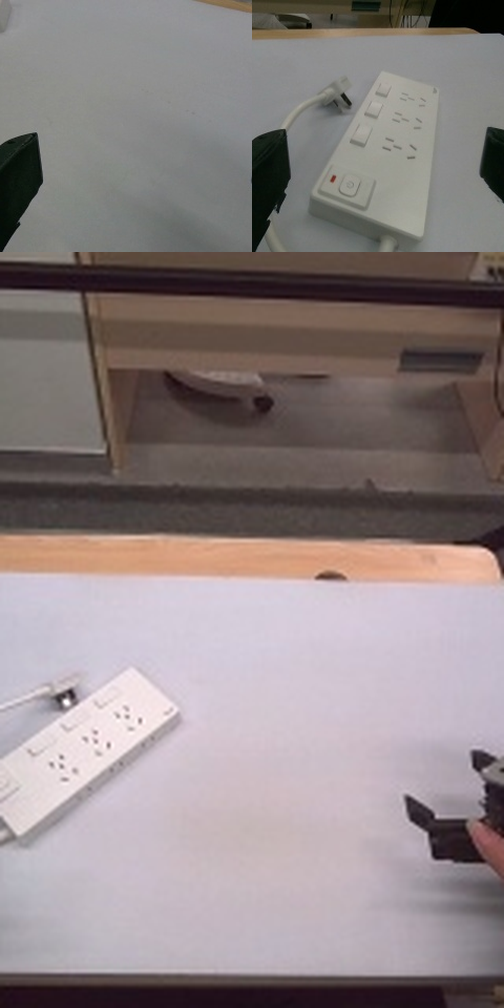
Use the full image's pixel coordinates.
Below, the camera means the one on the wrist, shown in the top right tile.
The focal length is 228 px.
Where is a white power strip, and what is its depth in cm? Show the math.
Pixel: (384, 152)
Endpoints: (344, 134), (430, 182)
Size in the image = √((430 - 344)² + (182 - 134)²) = 98 px
Physical size ≈ 8.6 cm
Depth = focal length × physical size / size in the image = 228 × 8.6 / 98 = 20.0 cm
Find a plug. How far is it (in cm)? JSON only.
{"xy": [338, 89], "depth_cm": 25.2}
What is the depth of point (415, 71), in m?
0.385
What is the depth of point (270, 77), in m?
0.305
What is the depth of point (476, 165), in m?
0.245
